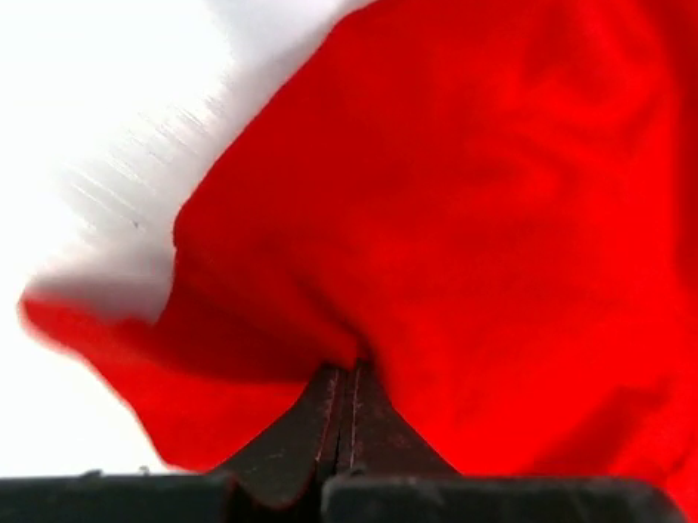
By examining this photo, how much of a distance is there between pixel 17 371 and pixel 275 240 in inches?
3.29

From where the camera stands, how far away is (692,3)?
0.387ft

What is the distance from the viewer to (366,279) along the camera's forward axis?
0.447ft

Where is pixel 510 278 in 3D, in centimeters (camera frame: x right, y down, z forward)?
(4.0, 0.4, 14.2)

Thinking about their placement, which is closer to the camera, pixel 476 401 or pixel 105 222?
pixel 105 222

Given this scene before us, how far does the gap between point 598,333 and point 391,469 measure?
0.098 metres

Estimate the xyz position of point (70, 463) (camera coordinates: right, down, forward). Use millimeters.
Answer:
(-85, 62, 174)

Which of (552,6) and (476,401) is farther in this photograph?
(476,401)

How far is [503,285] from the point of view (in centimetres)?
14.3

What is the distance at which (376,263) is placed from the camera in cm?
13.6

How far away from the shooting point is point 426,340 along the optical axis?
0.145 metres

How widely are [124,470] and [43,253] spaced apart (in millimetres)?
77

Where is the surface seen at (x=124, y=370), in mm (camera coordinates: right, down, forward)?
(-56, 27, 146)

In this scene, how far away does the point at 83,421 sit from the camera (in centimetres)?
16.6

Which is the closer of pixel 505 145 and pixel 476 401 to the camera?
pixel 505 145

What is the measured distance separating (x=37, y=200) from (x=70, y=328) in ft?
0.106

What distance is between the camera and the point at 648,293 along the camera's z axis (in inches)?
5.85

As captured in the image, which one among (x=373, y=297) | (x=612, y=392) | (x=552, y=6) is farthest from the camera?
(x=612, y=392)

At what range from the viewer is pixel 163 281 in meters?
0.143

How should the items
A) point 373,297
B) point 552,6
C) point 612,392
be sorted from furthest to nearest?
point 612,392, point 373,297, point 552,6

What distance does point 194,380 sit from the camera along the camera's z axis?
145 millimetres

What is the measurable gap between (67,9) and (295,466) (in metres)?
0.094

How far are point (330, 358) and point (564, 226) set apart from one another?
0.213ft
